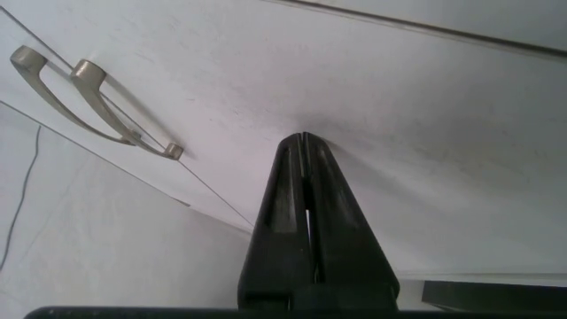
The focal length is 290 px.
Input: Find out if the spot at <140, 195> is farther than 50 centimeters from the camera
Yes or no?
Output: yes
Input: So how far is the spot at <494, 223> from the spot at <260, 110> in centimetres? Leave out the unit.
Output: 14.9
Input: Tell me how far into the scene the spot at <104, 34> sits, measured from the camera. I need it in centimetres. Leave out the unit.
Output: 14.6
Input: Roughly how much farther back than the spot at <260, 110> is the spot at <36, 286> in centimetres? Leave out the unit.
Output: 80.1
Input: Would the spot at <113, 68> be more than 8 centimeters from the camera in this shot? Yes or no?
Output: yes
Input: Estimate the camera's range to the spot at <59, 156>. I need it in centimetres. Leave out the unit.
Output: 108.7
